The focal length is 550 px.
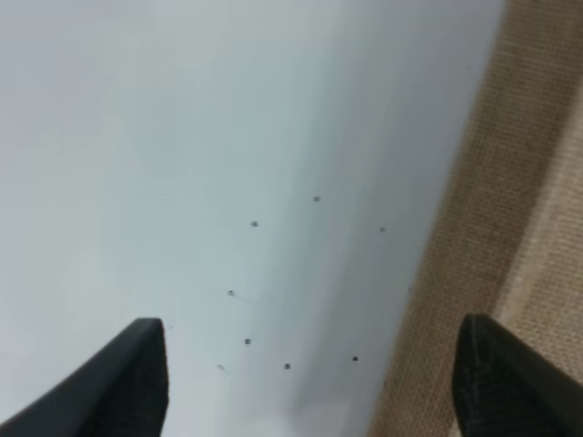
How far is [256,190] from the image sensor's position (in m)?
0.25

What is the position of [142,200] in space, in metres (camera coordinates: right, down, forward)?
(-0.071, -0.010, 0.255)

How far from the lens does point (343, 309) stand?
0.27 m

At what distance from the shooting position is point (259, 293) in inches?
10.54

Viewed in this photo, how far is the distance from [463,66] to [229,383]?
0.613ft

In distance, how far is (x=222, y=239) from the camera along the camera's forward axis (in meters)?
0.26

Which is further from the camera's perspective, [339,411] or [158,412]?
[339,411]

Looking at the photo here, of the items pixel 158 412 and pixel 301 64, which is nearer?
pixel 158 412

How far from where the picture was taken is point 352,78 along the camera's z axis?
0.24 meters

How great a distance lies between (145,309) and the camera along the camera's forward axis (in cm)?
26.9

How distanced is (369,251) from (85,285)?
136 mm

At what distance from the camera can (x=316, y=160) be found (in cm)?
25.1

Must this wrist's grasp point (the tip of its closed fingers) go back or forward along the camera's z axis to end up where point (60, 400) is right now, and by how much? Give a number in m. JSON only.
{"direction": "back", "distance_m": 0.036}

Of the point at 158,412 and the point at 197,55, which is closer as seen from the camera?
the point at 158,412

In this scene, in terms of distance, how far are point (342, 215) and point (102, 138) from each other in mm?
114

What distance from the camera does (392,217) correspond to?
25.8 cm

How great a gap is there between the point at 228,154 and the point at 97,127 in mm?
58

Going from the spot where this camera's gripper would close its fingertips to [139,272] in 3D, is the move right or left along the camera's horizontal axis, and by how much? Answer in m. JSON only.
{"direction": "left", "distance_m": 0.078}

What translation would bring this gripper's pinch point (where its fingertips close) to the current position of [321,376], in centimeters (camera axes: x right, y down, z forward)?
(0.9, 4.8, 15.6)

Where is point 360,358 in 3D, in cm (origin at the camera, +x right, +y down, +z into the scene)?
(3.2, 6.8, 27.8)

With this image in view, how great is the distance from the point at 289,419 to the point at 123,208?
0.14 m

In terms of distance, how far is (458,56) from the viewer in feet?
0.78

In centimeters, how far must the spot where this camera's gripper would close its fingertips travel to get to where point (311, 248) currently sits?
14.0

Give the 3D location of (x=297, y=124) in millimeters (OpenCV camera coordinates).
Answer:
(0, -44, 246)

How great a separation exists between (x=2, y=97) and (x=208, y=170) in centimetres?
9.3
